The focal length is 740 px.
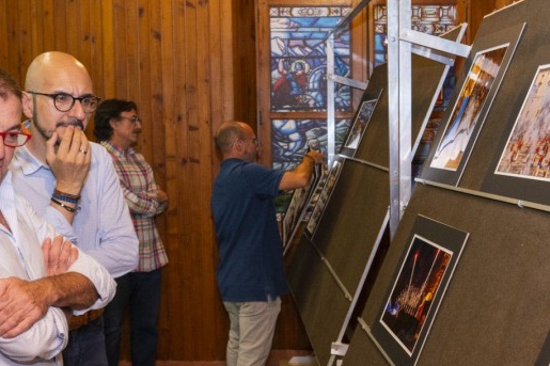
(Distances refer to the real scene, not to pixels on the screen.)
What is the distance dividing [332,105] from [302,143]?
1.81 ft

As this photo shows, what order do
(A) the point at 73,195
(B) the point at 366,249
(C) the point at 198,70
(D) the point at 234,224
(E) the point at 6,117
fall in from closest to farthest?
(E) the point at 6,117 → (A) the point at 73,195 → (B) the point at 366,249 → (D) the point at 234,224 → (C) the point at 198,70

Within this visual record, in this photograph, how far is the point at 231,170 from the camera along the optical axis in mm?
4209

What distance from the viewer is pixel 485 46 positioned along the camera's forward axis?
2347 mm

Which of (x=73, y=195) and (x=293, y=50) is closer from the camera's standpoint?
(x=73, y=195)

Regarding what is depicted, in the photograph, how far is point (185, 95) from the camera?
5503 millimetres

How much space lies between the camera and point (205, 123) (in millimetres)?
5496

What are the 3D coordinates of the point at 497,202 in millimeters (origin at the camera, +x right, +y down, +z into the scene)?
(536, 45, 1754)

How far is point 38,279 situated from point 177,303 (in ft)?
12.3

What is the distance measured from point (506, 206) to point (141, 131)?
4.08 m

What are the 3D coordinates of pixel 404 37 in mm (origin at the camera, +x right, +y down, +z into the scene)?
(497, -556, 2860)

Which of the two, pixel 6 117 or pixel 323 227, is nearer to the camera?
pixel 6 117

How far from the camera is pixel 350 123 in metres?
4.91

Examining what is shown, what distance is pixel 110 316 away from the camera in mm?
4906

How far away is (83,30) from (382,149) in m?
2.95

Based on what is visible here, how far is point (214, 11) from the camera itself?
5.46 m

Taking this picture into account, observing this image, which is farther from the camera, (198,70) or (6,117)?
(198,70)

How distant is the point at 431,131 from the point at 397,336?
1.85 meters

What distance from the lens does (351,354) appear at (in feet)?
8.37

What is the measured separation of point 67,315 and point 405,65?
163 cm

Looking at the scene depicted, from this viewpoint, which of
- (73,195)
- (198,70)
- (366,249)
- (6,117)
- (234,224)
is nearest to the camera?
(6,117)

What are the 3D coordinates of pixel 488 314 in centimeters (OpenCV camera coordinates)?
(45, 28, 153)

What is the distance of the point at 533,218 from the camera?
1504 mm
